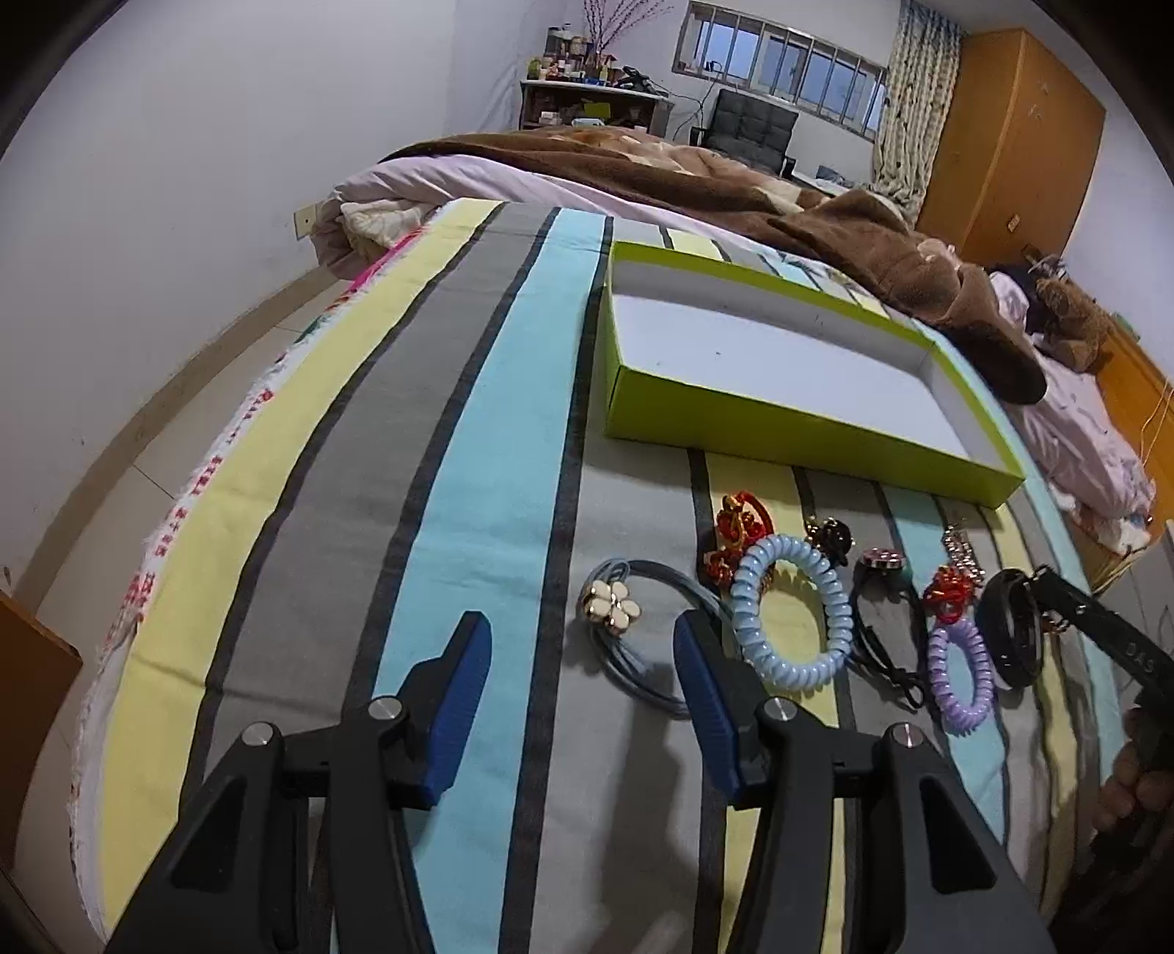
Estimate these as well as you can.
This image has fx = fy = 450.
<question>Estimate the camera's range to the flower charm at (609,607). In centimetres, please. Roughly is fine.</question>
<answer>12 cm</answer>
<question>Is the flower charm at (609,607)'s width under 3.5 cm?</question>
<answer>yep</answer>
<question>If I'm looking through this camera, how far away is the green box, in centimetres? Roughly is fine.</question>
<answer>24 cm</answer>
